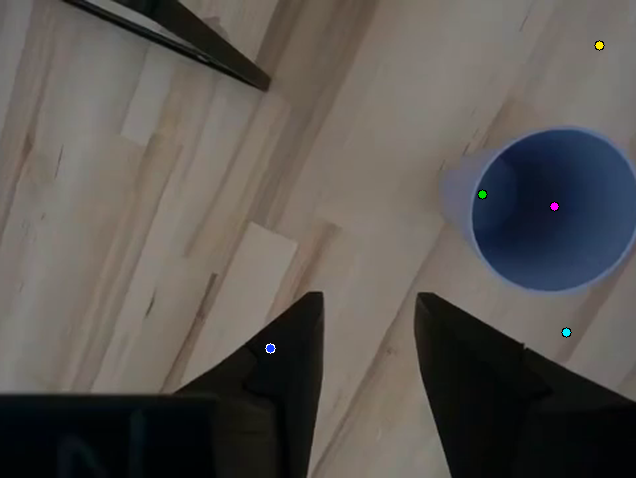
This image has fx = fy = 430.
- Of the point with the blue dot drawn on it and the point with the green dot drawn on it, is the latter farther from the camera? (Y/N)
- Y
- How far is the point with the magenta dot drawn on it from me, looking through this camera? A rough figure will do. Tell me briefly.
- About 26 centimeters from the camera.
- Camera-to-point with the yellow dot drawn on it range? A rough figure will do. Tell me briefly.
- Maybe 29 centimeters.
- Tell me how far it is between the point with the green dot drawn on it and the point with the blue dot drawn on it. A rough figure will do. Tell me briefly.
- Roughly 28 centimeters in a straight line.
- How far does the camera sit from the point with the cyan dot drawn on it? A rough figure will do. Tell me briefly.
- 32 centimeters, roughly.
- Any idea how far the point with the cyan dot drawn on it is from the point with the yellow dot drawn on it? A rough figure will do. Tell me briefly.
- That's roughly 21 centimeters.
